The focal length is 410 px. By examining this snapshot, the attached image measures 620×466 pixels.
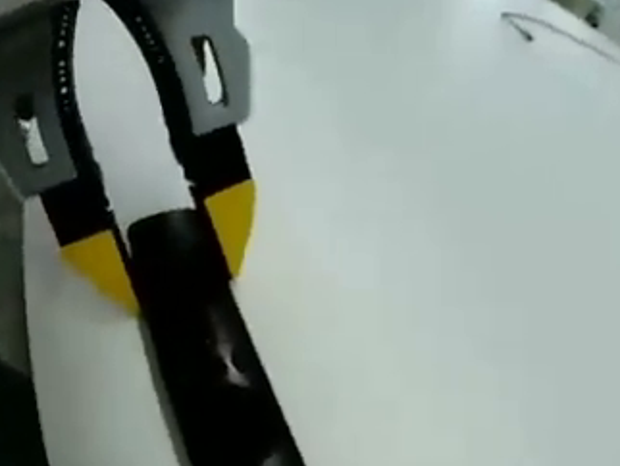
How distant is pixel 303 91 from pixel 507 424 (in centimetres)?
25.5

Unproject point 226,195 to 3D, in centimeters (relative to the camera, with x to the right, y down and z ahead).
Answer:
(-3.0, -1.4, 14.7)

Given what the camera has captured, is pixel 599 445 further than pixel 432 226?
No

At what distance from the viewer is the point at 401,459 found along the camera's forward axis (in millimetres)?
139

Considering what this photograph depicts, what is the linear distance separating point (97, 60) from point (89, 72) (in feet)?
0.082

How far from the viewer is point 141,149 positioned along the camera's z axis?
241 mm

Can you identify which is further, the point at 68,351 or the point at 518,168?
the point at 518,168

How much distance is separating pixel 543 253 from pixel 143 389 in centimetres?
22.8

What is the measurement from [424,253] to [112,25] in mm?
424

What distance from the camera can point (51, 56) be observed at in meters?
0.097

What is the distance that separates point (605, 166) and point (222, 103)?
34.7 cm

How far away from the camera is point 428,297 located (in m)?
0.188

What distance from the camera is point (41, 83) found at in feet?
0.325

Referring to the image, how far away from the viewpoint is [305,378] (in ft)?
0.516

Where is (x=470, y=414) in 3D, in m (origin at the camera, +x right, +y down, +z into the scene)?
(0.071, 0.074, 0.152)

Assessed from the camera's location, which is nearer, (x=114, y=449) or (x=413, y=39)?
(x=114, y=449)

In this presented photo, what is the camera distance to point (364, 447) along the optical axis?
0.141 meters

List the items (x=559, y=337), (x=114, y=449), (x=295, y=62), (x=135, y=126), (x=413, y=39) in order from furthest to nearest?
(x=413, y=39) > (x=295, y=62) > (x=135, y=126) > (x=559, y=337) > (x=114, y=449)

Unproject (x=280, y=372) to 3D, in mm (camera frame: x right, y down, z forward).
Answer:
(-12, 56, 158)

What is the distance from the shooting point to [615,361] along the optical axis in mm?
176

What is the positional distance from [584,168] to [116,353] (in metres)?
0.364

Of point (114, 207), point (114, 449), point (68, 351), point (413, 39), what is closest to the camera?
point (114, 449)

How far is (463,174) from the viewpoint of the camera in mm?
253
